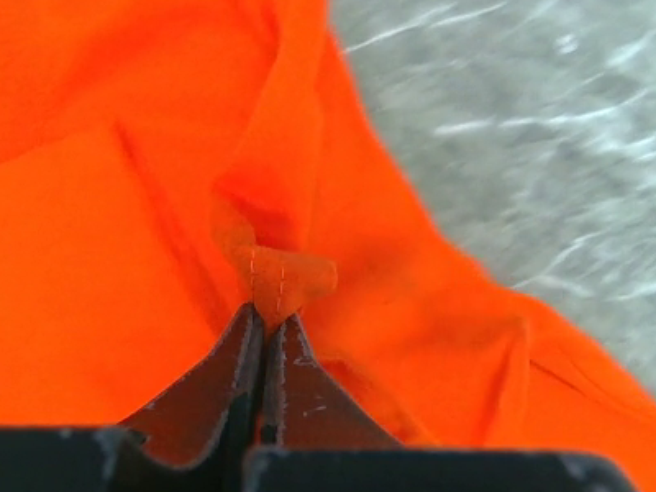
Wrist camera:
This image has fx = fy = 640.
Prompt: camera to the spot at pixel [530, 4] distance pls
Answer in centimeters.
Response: 26.6cm

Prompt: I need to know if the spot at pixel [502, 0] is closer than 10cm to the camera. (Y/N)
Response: N

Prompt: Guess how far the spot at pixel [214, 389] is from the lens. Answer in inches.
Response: 3.7in

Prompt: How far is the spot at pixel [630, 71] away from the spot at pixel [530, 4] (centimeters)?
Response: 5.6cm

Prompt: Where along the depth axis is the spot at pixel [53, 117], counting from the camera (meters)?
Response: 0.230m

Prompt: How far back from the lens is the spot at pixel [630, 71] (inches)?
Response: 11.1in

